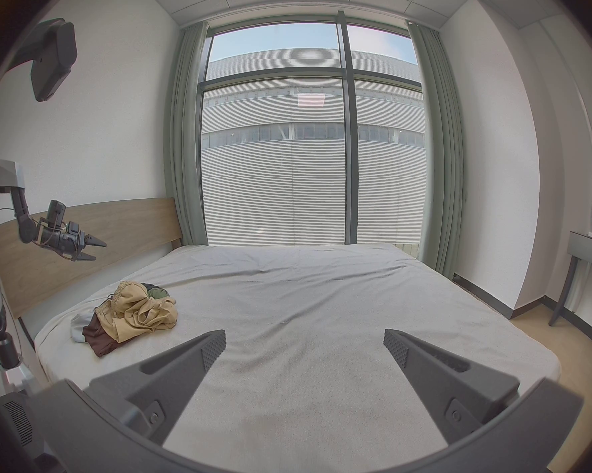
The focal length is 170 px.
the surface at (239, 260) depth from viewpoint = 113.1 cm
depth order the surface at (401, 297) vs the surface at (171, 142) - farther = the surface at (171, 142)
the surface at (302, 188) range from camera = 153.7 cm
the surface at (335, 384) distance from viewpoint = 29.8 cm
camera-nearest of the surface at (219, 278) and the surface at (250, 304) = the surface at (250, 304)
